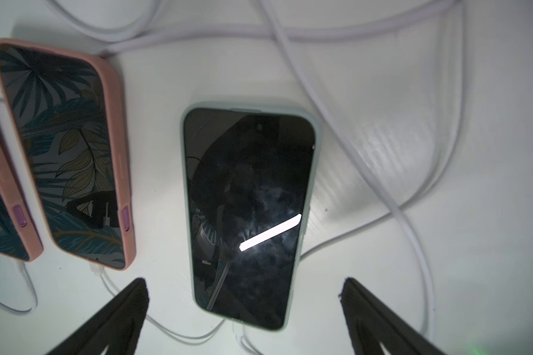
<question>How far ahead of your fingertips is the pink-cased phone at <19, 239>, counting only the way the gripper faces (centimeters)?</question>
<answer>7.3 centimeters</answer>
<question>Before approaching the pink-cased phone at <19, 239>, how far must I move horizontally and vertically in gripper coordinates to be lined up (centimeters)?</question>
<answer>20.5 centimeters left and 4.2 centimeters down</answer>
